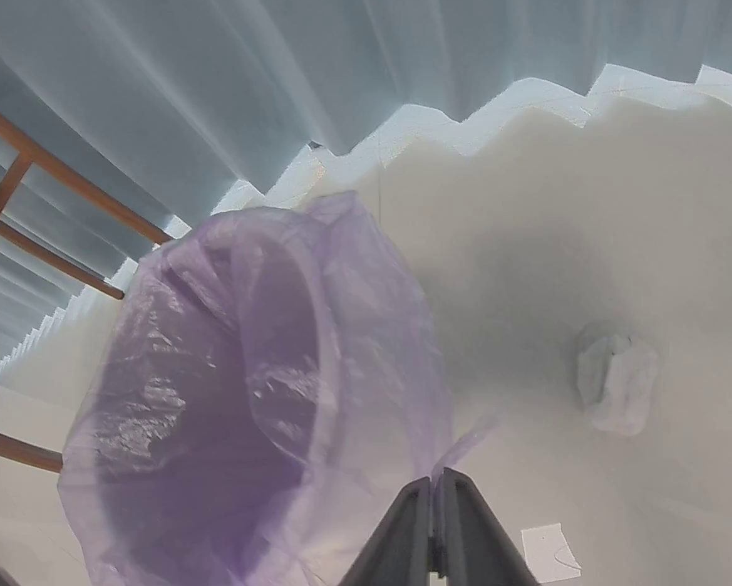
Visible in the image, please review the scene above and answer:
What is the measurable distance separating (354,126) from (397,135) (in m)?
0.090

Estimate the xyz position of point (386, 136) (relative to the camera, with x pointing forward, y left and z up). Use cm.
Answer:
(57.7, -2.8, 29.0)

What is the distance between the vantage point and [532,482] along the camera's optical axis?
252 millimetres

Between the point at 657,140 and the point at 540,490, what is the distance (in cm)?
51.6

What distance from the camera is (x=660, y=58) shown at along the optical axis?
32.0 centimetres

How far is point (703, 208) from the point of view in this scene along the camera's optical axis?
0.874 feet

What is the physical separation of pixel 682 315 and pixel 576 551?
274 millimetres

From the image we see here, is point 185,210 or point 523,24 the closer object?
point 523,24

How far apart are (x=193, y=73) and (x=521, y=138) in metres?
0.505

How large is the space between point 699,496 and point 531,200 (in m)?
0.402

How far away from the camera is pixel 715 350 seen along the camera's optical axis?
8.16 inches

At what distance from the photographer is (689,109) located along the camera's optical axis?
0.326 meters

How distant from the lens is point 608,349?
198mm

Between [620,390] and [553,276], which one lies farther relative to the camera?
[553,276]

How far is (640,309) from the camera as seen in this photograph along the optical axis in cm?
26.7

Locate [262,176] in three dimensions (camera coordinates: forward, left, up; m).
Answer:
(0.586, 0.194, 0.212)

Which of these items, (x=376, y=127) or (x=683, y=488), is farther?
(x=376, y=127)

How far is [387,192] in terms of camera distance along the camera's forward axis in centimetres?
50.5

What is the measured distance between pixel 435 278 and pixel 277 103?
16.56 inches

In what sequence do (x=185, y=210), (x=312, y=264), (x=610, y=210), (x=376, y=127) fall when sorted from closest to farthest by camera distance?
(x=312, y=264) → (x=610, y=210) → (x=376, y=127) → (x=185, y=210)

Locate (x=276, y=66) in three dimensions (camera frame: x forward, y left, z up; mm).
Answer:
(462, 156, 356)

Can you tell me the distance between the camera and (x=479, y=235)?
1.303 ft

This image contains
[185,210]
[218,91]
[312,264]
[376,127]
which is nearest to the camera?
[312,264]
